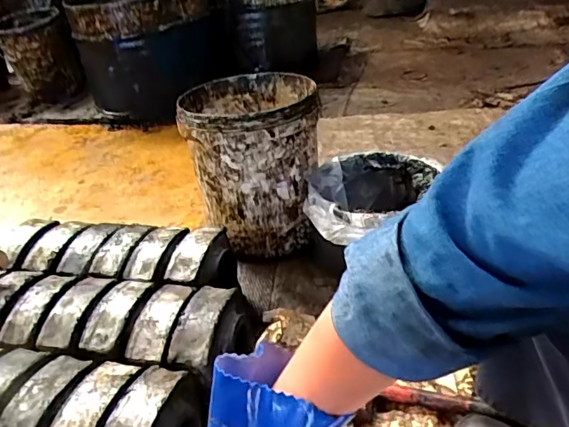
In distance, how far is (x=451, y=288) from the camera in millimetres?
274

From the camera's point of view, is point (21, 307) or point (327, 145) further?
point (327, 145)

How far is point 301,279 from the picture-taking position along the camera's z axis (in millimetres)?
1004

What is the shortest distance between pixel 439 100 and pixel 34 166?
132.5 cm

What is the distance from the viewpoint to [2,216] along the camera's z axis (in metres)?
1.305

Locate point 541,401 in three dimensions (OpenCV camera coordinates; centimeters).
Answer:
(28.3, 20.7, 53.0)

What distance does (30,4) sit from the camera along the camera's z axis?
202.5 centimetres

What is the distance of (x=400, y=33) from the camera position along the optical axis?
194.4cm

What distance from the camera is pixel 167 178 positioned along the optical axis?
4.599ft

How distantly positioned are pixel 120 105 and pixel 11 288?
125.9cm

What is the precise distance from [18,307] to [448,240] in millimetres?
728

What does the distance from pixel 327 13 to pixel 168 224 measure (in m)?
1.416

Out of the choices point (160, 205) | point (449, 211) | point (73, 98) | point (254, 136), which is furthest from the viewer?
point (73, 98)

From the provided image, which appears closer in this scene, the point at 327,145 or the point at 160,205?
the point at 160,205

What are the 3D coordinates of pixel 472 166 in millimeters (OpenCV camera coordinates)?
(106, -26, 273)

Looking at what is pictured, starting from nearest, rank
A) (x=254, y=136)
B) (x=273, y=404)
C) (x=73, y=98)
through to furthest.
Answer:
1. (x=273, y=404)
2. (x=254, y=136)
3. (x=73, y=98)

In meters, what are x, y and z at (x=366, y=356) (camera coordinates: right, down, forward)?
(0.054, 0.093, 0.315)

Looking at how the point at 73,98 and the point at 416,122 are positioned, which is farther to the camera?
the point at 73,98

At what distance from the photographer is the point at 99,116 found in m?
1.730

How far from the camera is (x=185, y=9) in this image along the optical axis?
5.201 feet

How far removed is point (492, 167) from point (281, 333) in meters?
0.647

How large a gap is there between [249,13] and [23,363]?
54.67 inches

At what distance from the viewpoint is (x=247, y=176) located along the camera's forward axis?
938 millimetres
